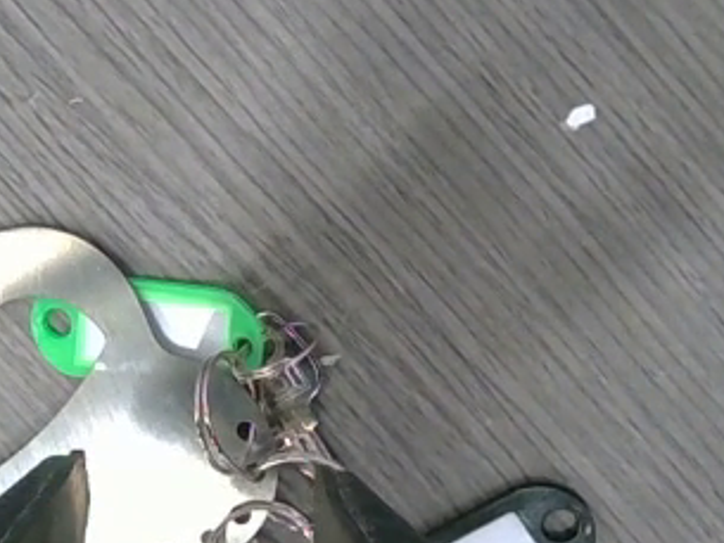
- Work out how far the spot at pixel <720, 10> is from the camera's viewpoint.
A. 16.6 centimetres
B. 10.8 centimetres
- A
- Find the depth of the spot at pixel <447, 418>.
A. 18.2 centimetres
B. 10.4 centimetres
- A
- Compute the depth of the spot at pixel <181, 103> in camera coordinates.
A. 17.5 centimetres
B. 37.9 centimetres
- A
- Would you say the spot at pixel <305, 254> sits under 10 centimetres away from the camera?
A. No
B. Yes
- A
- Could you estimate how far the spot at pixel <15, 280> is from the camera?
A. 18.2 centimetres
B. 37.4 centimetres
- A
